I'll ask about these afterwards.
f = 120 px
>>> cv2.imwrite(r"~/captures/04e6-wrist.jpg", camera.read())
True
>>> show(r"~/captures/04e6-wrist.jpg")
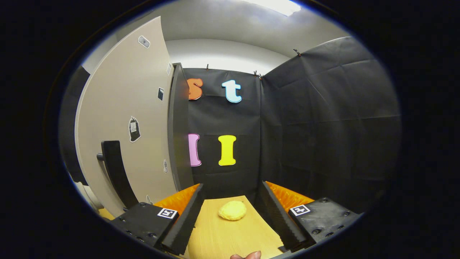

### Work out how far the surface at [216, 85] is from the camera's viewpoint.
101.7 centimetres

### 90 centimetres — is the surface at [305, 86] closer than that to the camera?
Yes

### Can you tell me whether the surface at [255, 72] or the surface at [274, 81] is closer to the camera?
The surface at [274, 81]

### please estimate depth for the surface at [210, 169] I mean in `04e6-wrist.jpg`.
101.9 centimetres

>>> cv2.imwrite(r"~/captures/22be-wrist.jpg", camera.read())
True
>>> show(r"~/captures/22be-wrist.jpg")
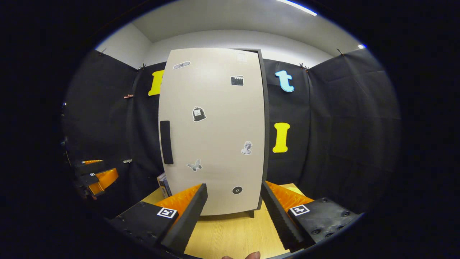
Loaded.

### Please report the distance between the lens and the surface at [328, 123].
76.3 centimetres

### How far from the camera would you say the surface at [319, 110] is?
85.9 centimetres

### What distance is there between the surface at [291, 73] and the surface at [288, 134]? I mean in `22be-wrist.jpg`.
73.0 centimetres

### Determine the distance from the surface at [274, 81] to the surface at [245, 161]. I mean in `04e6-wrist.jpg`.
90.6 centimetres

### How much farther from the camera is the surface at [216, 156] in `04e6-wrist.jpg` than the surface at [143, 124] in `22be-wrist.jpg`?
34.9 centimetres

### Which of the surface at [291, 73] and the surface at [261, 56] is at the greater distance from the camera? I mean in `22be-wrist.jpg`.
The surface at [291, 73]

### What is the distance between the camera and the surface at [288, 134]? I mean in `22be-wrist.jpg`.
102.1 centimetres

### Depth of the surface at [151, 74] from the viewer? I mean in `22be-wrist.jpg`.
68.2 centimetres

